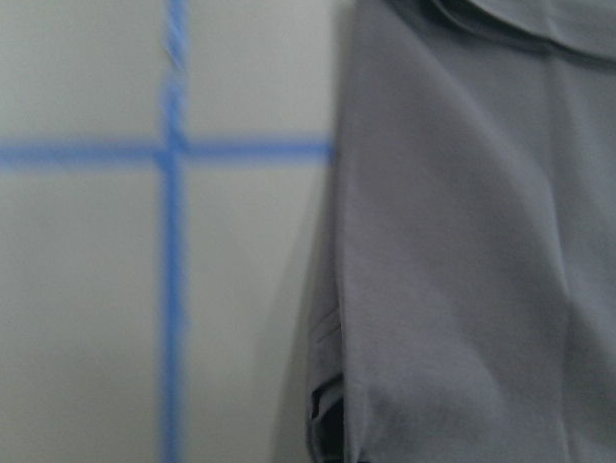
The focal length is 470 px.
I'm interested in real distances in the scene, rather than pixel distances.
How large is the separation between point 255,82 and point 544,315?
194 millimetres

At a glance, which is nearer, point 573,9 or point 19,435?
point 19,435

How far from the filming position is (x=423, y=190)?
24.3 centimetres

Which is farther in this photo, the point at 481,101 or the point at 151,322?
the point at 481,101

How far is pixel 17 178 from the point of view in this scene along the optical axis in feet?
0.78

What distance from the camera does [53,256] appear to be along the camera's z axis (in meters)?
0.22

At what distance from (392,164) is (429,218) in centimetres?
3.4

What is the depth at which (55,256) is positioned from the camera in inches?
8.80

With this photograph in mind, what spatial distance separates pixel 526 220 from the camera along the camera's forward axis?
24.0 cm

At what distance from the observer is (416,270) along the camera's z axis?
23.5 centimetres

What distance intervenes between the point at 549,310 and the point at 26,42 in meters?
0.32

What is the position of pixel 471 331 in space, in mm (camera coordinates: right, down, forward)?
(81, 50, 233)

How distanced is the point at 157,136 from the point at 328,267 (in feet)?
0.36

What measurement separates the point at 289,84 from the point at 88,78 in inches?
4.26

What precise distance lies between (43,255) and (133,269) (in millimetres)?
43

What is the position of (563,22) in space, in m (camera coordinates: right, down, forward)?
(0.148, -0.121, 0.272)

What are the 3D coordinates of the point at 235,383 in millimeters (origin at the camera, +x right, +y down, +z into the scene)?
(-32, 68, 212)

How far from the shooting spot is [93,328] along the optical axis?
21.6 centimetres

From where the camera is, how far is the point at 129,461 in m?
0.20

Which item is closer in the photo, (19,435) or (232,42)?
(19,435)

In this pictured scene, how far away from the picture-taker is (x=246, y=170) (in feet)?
0.79
